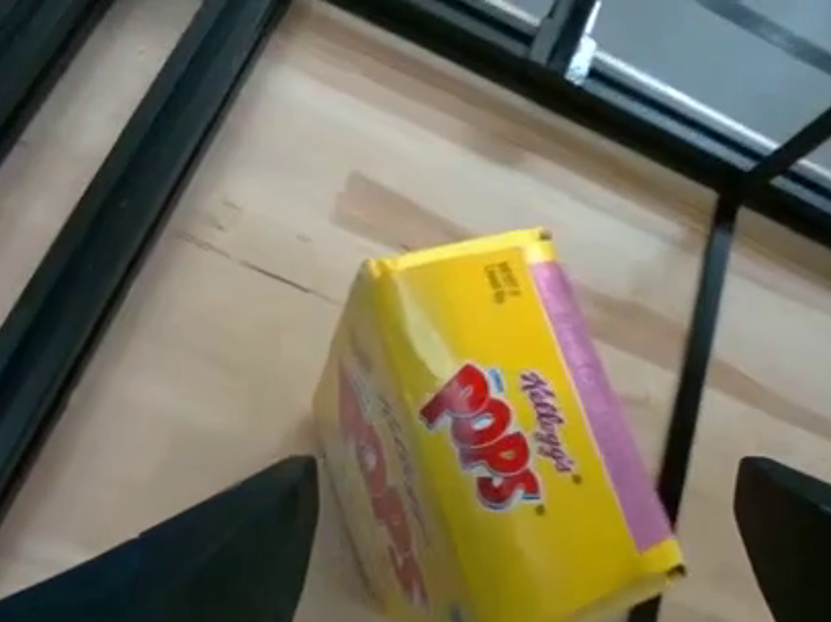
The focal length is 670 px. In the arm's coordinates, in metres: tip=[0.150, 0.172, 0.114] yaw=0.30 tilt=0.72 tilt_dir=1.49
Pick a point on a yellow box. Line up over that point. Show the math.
Yellow box: pixel (502, 442)
Going straight down, the gripper lands at: (536, 489)
Offset right in the image ≈ -0.005 m
Offset up in the image ≈ 0.007 m
Image right, in the arm's axes = (cos(yaw), sin(yaw)) = (cos(0.30), sin(0.30)) = (0.955, 0.296)
Image up, in the arm's axes = (-sin(yaw), cos(yaw)) = (-0.296, 0.955)
Move = offset right × image right + offset up × image up = -0.005 × (0.955, 0.296) + 0.007 × (-0.296, 0.955) = (-0.007, 0.005) m
New position = tip + move = (0.150, 0.172) + (-0.007, 0.005) = (0.143, 0.177) m
Length of the move = √((-0.007)² + 0.005²) = 0.009 m
Lined up already (within 0.02 m)? 0.009 < 0.02, so yes
